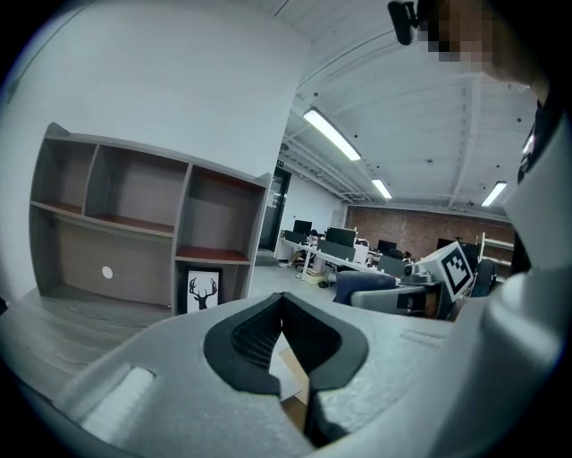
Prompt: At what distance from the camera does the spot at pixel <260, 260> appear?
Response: Its depth is about 134.9 in.

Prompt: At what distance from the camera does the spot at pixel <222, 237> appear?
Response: Its depth is about 20.8 in.

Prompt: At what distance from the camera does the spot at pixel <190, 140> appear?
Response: Its depth is about 15.9 in.

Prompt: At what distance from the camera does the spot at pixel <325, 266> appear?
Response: Its depth is about 124.3 in.

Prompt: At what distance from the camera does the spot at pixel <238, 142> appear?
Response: Its depth is about 20.1 in.

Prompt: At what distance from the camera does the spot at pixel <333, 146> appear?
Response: Its depth is about 98.0 in.

